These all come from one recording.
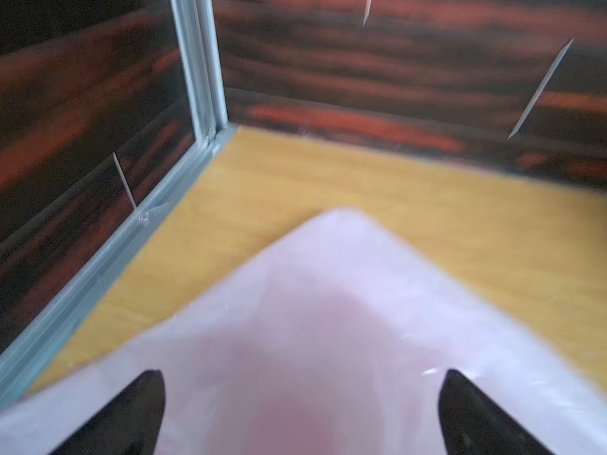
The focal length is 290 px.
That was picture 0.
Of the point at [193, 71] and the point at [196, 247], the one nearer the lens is the point at [196, 247].
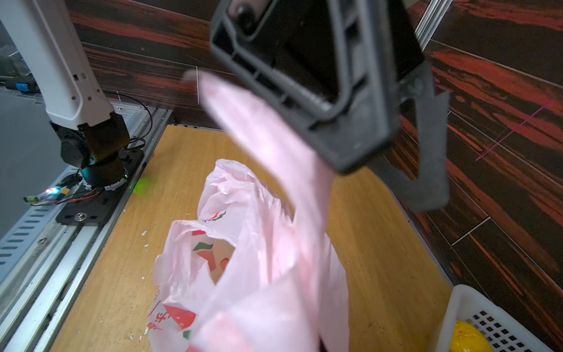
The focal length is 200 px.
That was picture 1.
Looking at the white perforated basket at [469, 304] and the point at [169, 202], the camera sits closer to the white perforated basket at [469, 304].
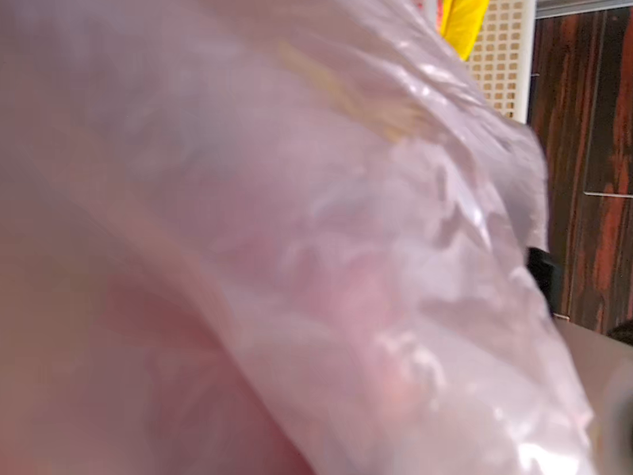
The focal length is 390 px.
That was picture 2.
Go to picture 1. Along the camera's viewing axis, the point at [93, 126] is 30.7 centimetres out.
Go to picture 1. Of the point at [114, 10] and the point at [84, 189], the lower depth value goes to the point at [84, 189].
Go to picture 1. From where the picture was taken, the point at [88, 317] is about 27.3 centimetres away.
